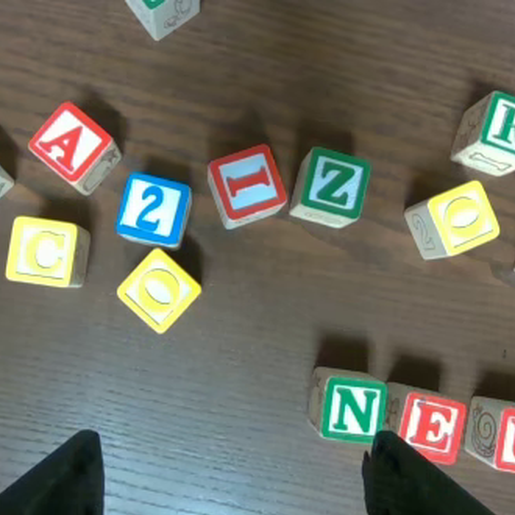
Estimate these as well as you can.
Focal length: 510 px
Q1. Which way, left or right in the camera's view, would the wooden block at (72,142) move if kicked on the side turned away from the wooden cube at (498,139)?
A1. right

Q2. If something were placed exactly halfway between the wooden cube at (498,139) and the wooden block at (72,142), would it appear to the right of the wooden cube at (498,139)?
A2. no

